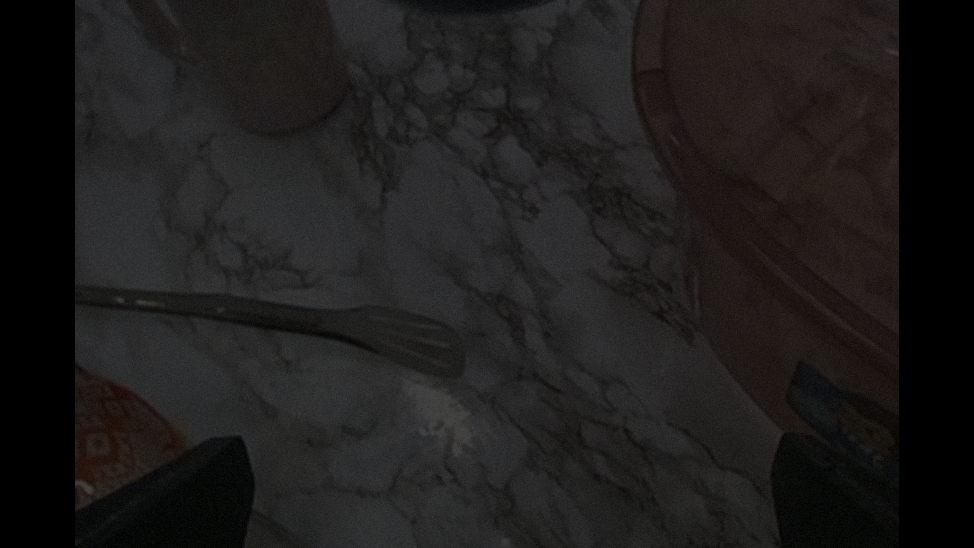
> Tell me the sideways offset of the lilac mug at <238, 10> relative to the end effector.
16 centimeters left
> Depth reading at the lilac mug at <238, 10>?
50 centimeters
